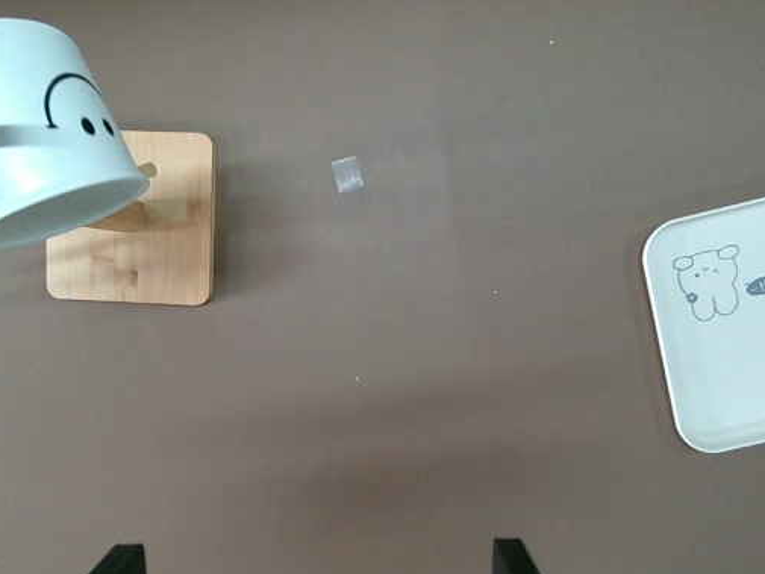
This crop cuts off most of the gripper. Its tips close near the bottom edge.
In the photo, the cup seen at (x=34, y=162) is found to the left of the gripper.
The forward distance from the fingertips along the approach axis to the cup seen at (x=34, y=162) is 10.9 centimeters.
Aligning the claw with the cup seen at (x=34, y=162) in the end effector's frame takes 13.6 centimeters to the left and 12.9 centimeters up.
